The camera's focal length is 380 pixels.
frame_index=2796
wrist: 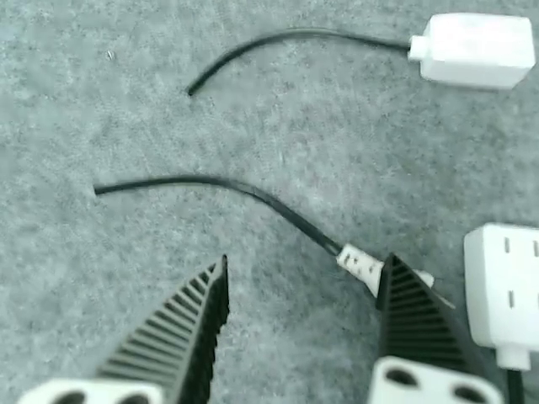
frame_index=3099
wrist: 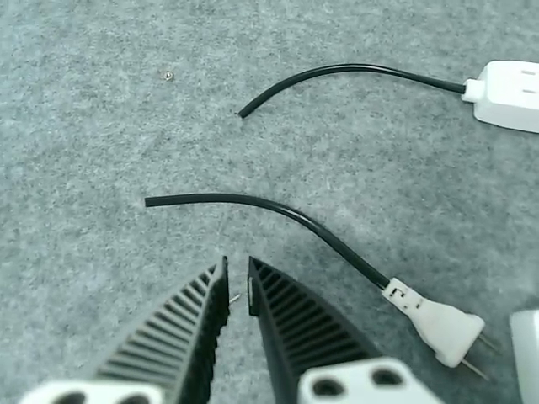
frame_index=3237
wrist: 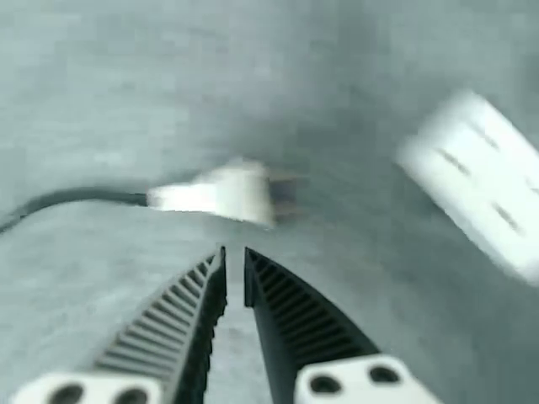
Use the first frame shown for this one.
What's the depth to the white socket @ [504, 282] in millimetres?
136 mm.
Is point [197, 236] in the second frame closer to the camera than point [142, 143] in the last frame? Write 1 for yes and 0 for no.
0
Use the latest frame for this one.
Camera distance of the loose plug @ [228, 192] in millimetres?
123 mm.
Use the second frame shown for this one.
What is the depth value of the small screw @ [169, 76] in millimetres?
191 mm.
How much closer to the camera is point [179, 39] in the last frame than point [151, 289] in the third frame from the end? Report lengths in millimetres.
25 mm.
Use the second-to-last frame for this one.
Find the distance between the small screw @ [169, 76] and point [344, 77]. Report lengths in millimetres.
86 mm.
